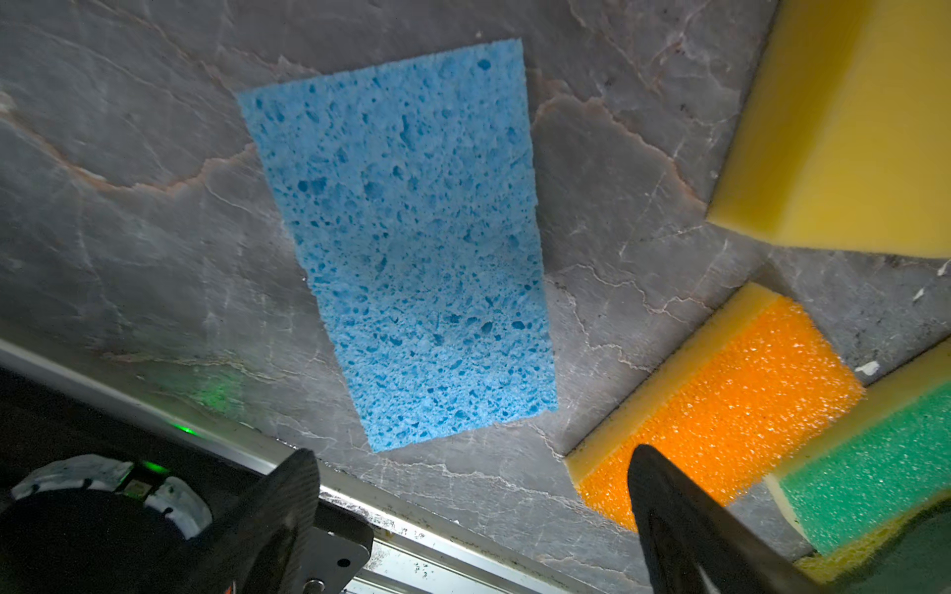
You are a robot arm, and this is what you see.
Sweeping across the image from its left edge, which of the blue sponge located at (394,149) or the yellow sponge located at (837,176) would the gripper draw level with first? the blue sponge
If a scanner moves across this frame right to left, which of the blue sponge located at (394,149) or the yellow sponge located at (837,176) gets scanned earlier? the yellow sponge
